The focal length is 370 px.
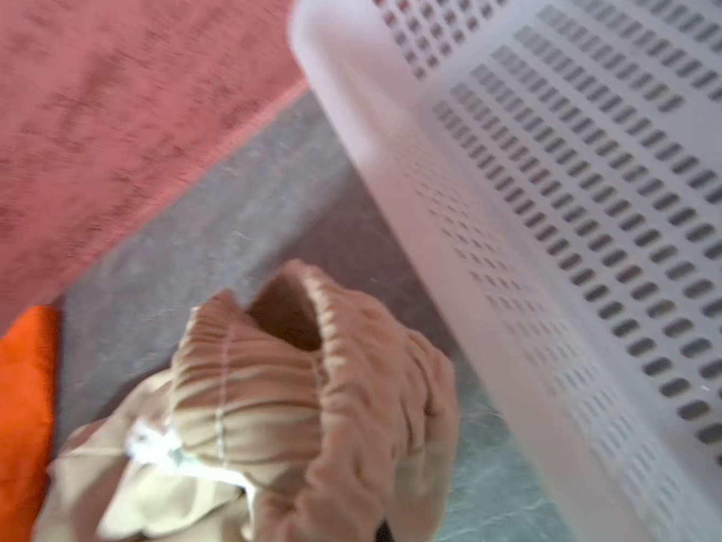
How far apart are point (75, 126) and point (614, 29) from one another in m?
0.436

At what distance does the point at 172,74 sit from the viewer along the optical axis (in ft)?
1.054

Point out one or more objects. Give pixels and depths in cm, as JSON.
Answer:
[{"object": "white perforated basket", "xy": [652, 237], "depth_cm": 19.5}]

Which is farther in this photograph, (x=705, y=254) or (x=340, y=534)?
(x=705, y=254)

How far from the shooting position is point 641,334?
185 millimetres

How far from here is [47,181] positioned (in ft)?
1.226

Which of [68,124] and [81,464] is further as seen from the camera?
[68,124]

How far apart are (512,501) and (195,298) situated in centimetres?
30.1

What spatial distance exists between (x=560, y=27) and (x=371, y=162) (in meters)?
0.171

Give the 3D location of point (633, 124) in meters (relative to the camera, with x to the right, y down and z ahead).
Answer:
(0.141, -0.072, 0.208)

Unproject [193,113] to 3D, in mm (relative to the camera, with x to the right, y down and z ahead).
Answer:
(-175, -153, 363)

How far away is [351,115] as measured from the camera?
0.169 metres

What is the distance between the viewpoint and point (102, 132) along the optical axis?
34.7 centimetres

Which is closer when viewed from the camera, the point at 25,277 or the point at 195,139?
the point at 195,139

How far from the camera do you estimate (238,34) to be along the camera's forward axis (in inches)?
12.26

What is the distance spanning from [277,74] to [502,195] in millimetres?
252

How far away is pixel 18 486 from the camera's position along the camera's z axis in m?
0.393

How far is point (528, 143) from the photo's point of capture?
0.753 feet
